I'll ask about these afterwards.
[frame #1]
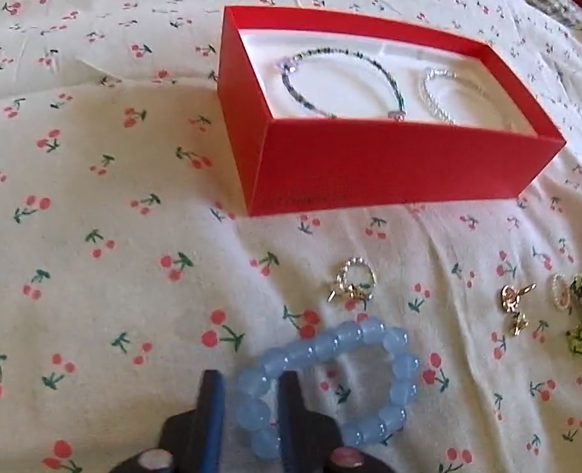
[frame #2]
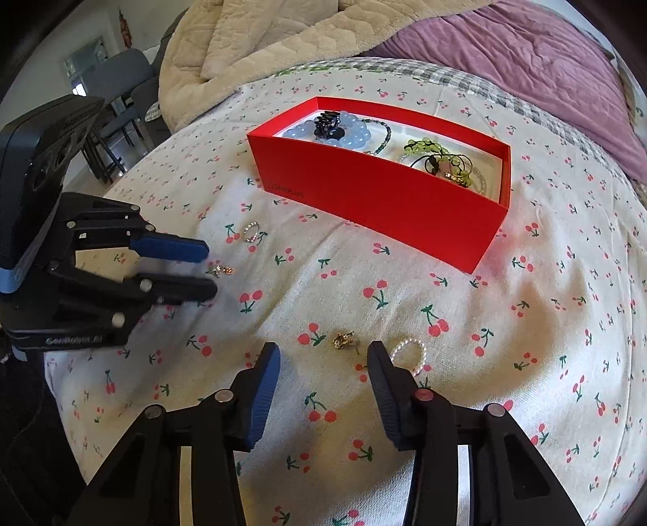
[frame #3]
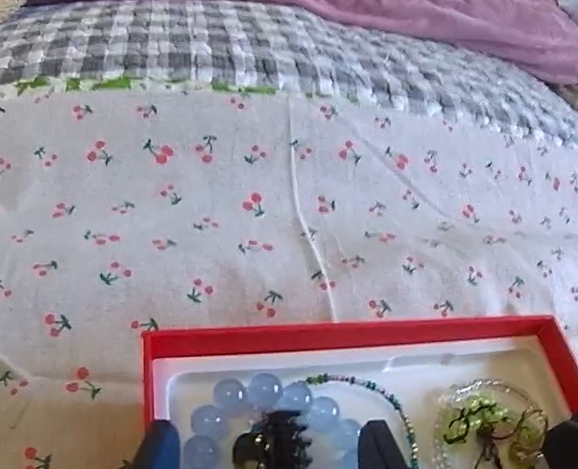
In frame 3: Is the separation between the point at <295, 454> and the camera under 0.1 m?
No
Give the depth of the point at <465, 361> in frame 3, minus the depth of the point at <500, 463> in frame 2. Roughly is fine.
0.14 m
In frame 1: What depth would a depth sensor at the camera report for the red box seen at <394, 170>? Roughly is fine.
0.17 m
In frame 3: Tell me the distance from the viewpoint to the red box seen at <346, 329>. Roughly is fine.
0.16 m
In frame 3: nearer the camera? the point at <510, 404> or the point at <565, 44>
The point at <510, 404>
